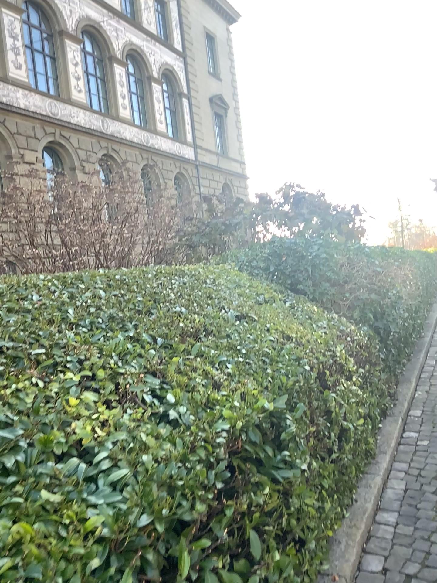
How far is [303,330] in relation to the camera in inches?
127

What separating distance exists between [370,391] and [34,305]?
2628mm

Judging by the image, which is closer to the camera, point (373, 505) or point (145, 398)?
point (145, 398)

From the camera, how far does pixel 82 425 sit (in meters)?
1.54

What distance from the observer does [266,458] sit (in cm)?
204

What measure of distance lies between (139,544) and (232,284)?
2494mm

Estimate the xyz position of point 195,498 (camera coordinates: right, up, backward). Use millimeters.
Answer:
(-69, -681, -1541)

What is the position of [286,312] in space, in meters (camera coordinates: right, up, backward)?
(0.49, -0.19, -3.44)

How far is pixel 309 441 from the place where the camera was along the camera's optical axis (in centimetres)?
257

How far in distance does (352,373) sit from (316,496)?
41.9 inches

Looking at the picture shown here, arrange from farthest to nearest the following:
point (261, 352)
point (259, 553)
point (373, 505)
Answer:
point (373, 505)
point (261, 352)
point (259, 553)

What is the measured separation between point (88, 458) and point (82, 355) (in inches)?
22.8

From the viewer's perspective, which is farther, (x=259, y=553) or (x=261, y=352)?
(x=261, y=352)

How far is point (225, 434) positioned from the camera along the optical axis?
1.86m

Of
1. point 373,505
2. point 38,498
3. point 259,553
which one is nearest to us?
point 38,498

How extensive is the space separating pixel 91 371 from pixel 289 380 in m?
1.02

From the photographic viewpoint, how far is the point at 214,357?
7.68 ft

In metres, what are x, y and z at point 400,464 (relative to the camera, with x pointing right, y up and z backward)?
(1.30, -1.27, -3.42)

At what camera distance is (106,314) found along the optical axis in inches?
96.9

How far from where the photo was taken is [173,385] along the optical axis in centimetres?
196

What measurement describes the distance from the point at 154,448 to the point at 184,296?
174 centimetres

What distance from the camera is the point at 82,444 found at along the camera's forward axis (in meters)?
1.48
